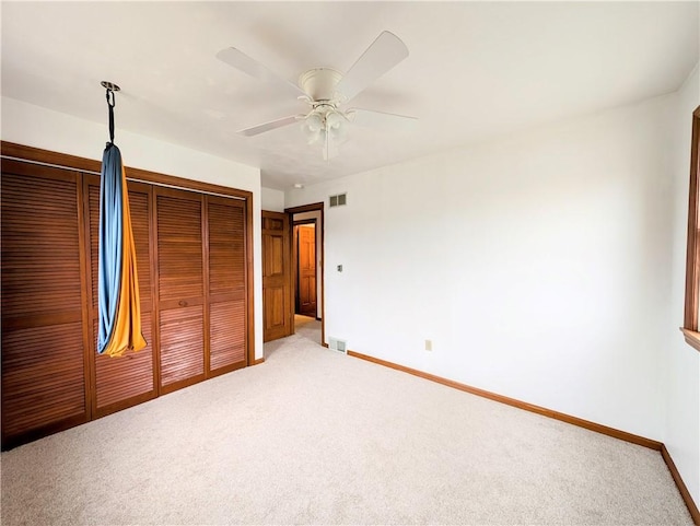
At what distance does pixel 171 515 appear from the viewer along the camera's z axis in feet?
4.85

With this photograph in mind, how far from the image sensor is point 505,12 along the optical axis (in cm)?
123

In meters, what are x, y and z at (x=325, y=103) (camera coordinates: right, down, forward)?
(-0.14, -0.91, 1.64)

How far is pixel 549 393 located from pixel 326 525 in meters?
2.01

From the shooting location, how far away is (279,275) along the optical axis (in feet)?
14.8

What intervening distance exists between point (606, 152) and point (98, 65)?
3.30m

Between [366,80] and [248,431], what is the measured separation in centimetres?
242

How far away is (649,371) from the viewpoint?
6.55 feet

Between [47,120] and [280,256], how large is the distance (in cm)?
283

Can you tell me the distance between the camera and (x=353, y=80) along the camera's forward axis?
132 centimetres

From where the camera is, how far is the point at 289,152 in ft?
9.51

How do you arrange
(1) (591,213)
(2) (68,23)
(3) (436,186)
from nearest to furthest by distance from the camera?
(2) (68,23) → (1) (591,213) → (3) (436,186)

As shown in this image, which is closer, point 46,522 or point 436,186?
point 46,522

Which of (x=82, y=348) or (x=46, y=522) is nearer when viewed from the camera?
(x=46, y=522)

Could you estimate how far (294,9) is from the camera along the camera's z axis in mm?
1206

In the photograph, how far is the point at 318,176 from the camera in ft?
12.6

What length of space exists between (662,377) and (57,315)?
4.30 metres

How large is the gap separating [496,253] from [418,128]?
4.30 ft

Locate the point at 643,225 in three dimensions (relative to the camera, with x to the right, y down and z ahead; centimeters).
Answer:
(203, -26, 198)

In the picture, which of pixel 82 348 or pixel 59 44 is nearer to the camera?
pixel 59 44

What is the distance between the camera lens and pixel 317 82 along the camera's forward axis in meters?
1.62

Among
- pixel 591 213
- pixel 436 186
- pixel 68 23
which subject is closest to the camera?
pixel 68 23

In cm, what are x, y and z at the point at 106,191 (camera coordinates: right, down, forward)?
(-142, -42, 168)
